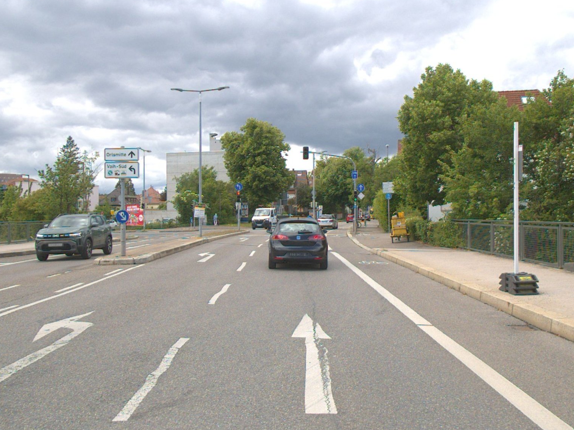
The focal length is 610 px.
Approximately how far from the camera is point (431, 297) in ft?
39.6

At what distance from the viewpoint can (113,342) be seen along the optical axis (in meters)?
7.51

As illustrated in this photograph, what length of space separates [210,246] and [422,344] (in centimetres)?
2281

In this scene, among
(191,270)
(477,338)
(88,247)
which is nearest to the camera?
(477,338)

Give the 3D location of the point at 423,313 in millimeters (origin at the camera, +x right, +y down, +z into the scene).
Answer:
(2235, 1548, 9984)

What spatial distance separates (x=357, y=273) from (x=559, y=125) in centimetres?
991

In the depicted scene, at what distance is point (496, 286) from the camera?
478 inches

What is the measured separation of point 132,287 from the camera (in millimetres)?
13338

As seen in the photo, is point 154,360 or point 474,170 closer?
point 154,360

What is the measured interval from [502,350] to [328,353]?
6.98 ft

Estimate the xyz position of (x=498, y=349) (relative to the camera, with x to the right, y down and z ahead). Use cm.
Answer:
(254, 154, 731)

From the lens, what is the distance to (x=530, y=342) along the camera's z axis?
7706mm

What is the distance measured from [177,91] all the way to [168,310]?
27.3 meters

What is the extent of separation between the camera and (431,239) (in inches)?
1109

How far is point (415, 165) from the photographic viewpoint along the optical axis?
90.3ft

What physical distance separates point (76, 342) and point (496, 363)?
489 cm

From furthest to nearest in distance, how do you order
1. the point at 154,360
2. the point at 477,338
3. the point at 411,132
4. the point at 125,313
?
the point at 411,132 > the point at 125,313 > the point at 477,338 > the point at 154,360

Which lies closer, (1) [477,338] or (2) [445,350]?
(2) [445,350]

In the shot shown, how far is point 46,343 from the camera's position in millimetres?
7427

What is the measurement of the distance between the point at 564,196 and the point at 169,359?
1785 centimetres

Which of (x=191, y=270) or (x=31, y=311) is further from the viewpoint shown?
(x=191, y=270)

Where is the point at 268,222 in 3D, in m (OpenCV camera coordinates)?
(-1.98, 0.73, 66.03)

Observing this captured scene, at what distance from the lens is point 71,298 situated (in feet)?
38.0
